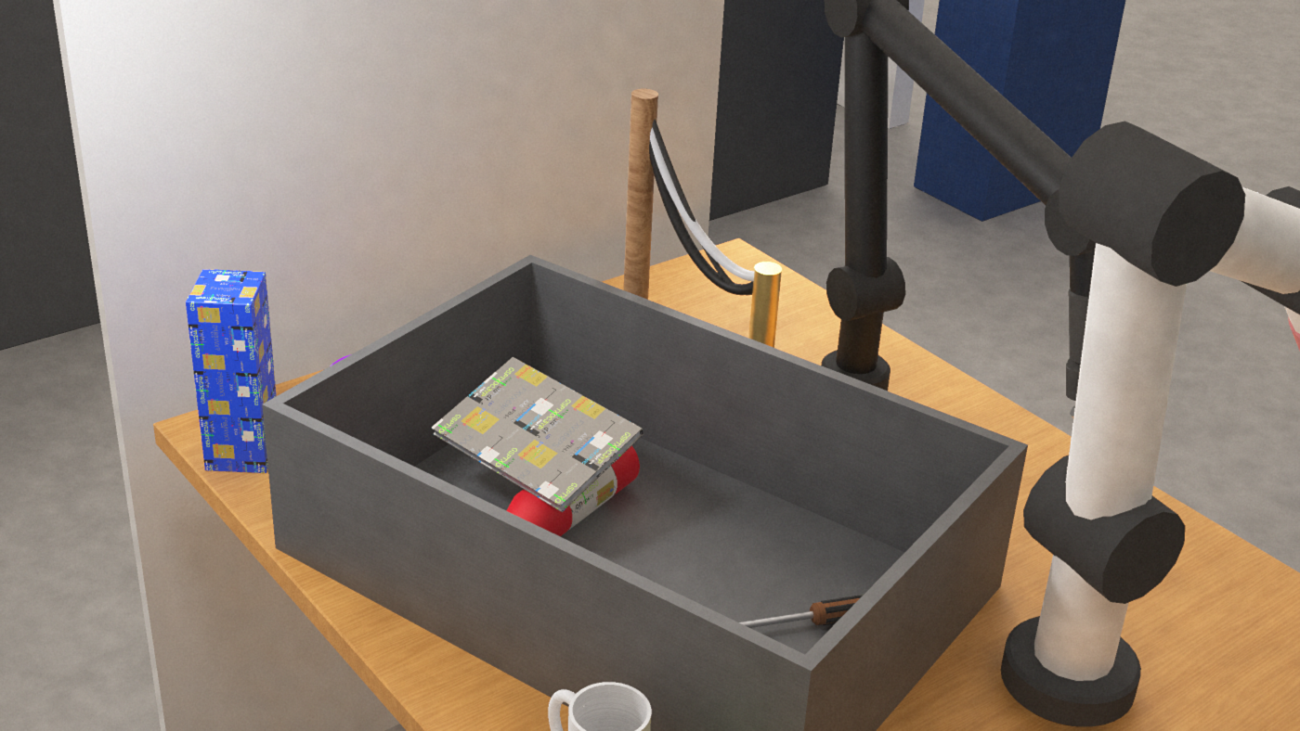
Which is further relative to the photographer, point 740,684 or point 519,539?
point 519,539

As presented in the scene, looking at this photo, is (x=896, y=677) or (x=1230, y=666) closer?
(x=896, y=677)

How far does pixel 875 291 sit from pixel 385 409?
560mm

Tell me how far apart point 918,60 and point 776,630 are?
58.4 centimetres

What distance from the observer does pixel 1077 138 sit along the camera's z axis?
13.181ft

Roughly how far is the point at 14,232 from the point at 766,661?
7.597 feet

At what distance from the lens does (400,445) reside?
173.9 cm

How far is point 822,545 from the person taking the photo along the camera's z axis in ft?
5.526

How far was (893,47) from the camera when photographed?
1692 millimetres

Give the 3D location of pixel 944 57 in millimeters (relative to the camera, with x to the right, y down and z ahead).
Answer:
(293, -307, 1646)

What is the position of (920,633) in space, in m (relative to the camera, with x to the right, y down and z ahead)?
(0.241, 0.238, 1.474)

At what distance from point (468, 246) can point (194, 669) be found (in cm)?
64.7

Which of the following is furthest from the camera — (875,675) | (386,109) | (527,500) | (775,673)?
(386,109)

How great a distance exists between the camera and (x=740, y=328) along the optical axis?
2063mm

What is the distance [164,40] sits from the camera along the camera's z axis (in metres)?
1.722

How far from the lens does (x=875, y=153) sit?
180.1 centimetres

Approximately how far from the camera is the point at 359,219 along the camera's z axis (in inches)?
77.66
